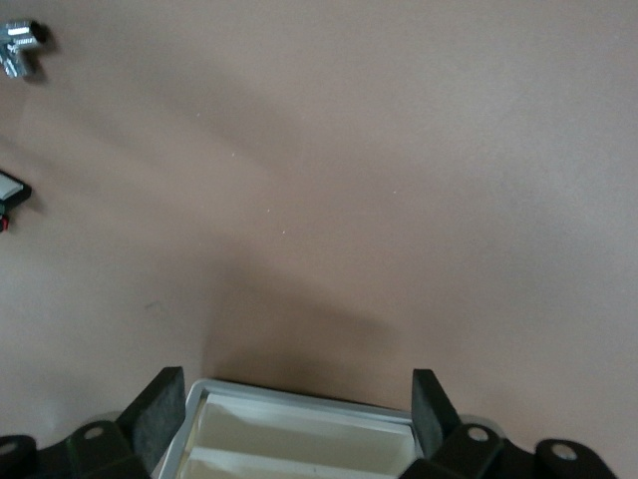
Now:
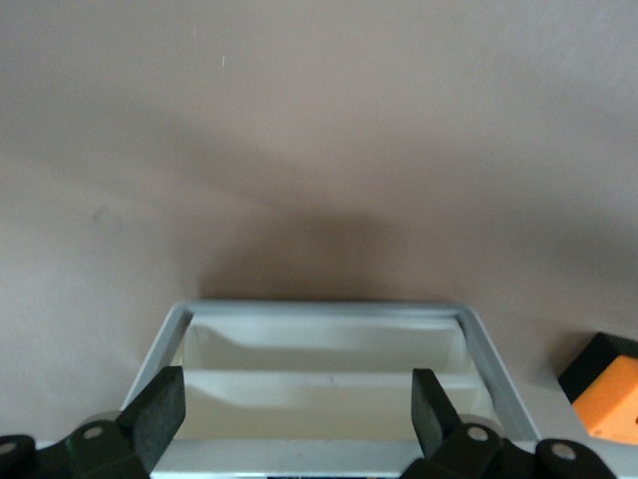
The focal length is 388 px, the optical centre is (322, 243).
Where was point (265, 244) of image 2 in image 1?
[279, 350]
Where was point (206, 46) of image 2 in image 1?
[275, 220]
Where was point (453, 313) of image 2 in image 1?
[411, 422]
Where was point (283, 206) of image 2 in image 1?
[301, 328]
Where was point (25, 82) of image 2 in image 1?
[127, 212]
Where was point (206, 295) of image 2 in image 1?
[221, 376]
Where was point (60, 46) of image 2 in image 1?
[164, 196]
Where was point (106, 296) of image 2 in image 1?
[135, 362]
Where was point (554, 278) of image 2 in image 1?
[489, 409]
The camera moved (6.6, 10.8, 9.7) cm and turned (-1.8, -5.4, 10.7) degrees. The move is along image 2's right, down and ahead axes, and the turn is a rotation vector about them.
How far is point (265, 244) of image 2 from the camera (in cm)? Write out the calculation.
Match in image 1: (279, 350)
Lens distortion: small
Without the rotation = (279, 350) rotated by (1.8, 5.4, -10.7) degrees = (335, 339)
Shift in y = 339 - 244 = 95 px
Pixels from centre = 339 - 243 = 96 px
Depth = (focal length · move down - pixels from centre · move ahead) / shift = (388 · 10.8 - 96 · 9.7) / 95 = (4190.4 - 931.2) / 95 = 3259.2 / 95 = 34.3 cm
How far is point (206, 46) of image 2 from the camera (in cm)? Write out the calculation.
Match in image 1: (275, 220)
Lens distortion: small
Without the rotation = (275, 220) rotated by (1.8, 5.4, -10.7) degrees = (307, 214)
Shift in y = 214 - 46 = 168 px
Pixels from centre = 214 - 243 = -29 px
Depth = (focal length · move down - pixels from centre · move ahead) / shift = (388 · 10.8 - (-29) · 9.7) / 168 = (4190.4 - (-281.3)) / 168 = 4471.7 / 168 = 26.6 cm
